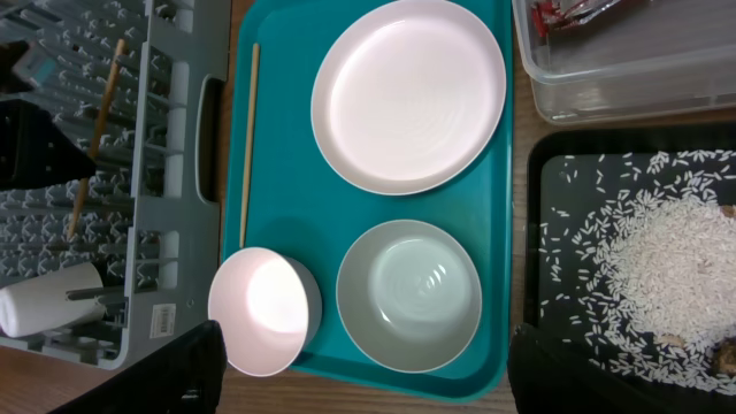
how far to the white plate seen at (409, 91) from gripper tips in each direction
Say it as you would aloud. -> Right by four centimetres, up by two centimetres and forward by thirty centimetres
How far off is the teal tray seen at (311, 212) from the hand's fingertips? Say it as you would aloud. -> Thirty-one centimetres
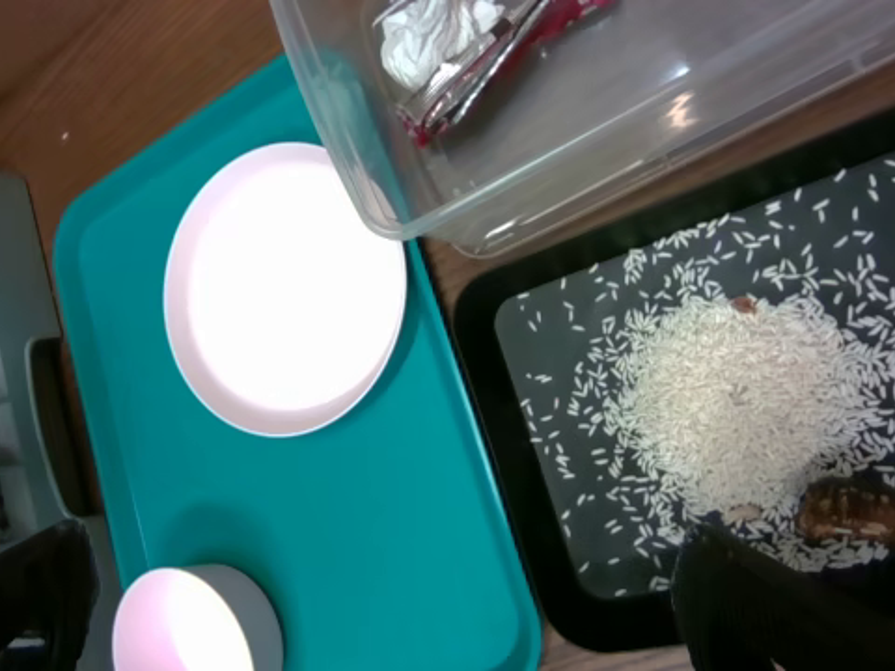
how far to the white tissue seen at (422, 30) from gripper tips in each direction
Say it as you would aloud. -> Right by two centimetres, up by eight centimetres and forward by twenty-seven centimetres
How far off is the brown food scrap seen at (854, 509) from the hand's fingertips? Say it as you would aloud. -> Twenty-six centimetres
